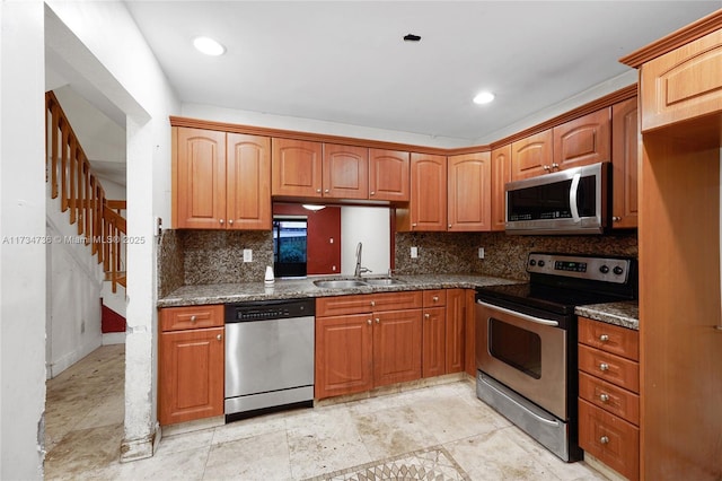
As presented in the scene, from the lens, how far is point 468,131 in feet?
10.9

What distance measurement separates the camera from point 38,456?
919mm

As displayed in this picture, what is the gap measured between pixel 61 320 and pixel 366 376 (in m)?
2.98

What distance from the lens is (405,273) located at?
3270 millimetres

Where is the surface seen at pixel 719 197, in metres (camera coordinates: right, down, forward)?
(1.89, -0.23, 1.66)

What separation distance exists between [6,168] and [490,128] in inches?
134

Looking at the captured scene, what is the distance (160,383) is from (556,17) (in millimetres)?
3082

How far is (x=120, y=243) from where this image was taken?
3738 millimetres

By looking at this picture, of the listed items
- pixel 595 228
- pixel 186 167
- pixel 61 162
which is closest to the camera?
pixel 595 228

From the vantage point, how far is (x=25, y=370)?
874 millimetres

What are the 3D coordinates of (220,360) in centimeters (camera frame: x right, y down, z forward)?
(-94, 81, 211)

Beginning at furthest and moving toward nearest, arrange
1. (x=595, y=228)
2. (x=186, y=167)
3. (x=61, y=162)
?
(x=61, y=162) > (x=186, y=167) > (x=595, y=228)

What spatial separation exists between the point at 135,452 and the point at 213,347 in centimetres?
66

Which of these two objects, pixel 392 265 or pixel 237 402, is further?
pixel 392 265

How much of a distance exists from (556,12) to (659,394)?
6.25ft

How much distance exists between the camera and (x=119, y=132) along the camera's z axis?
3.44 meters

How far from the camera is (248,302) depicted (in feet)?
7.13

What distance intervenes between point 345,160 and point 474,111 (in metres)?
1.23

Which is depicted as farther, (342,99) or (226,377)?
(342,99)

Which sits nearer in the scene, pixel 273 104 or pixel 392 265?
pixel 273 104

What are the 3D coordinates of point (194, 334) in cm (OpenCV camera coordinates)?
(-109, 62, 206)

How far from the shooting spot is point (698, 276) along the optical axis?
5.25ft

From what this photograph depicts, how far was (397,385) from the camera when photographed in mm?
2598
